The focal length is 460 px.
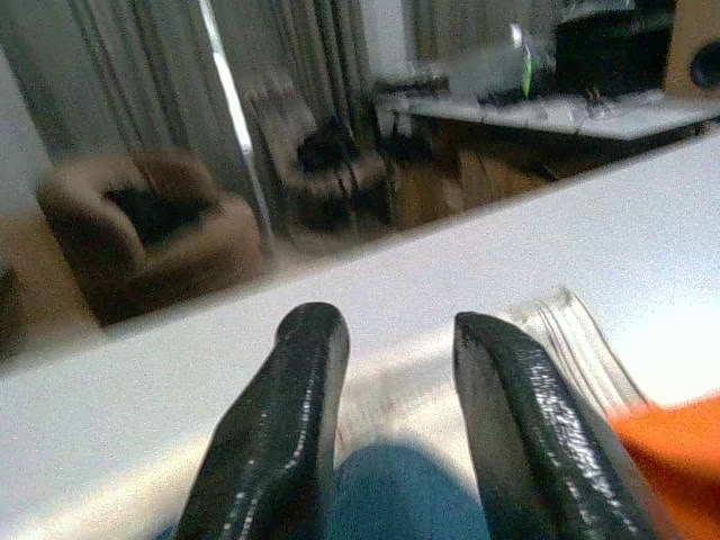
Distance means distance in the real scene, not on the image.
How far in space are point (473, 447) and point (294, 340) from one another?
3.8 centimetres

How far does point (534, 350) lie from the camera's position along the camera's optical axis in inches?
2.91

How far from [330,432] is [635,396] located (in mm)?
271

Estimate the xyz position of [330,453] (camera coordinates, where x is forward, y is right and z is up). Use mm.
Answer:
(70, -5, -28)

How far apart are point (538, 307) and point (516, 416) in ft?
0.989

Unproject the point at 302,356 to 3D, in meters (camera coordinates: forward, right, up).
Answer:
(0.075, -0.010, -0.014)

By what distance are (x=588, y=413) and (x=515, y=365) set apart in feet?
0.039

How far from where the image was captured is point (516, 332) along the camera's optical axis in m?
0.081

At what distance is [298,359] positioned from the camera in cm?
7.4

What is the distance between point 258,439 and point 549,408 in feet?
0.130

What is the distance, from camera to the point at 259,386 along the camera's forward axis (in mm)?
70

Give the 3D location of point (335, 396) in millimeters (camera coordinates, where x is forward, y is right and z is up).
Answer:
(77, -5, -22)

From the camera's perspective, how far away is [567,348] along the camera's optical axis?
309mm

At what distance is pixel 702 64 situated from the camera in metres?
1.055

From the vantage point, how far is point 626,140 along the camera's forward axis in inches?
36.72

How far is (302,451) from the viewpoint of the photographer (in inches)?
2.36

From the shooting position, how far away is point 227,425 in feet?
0.210

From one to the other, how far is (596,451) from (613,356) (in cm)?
27.7
